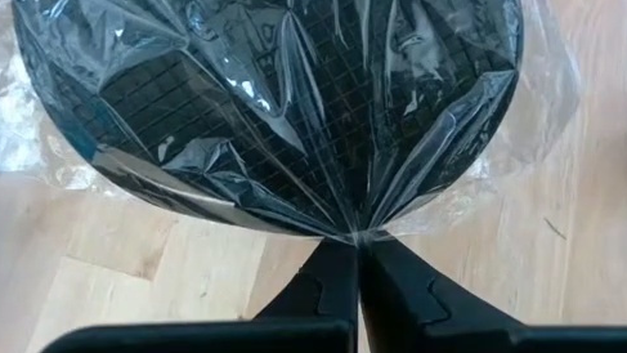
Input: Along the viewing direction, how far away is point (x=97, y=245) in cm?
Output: 20.4 cm
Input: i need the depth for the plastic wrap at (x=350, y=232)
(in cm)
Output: 9.4 cm
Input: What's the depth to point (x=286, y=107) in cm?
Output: 9.4 cm
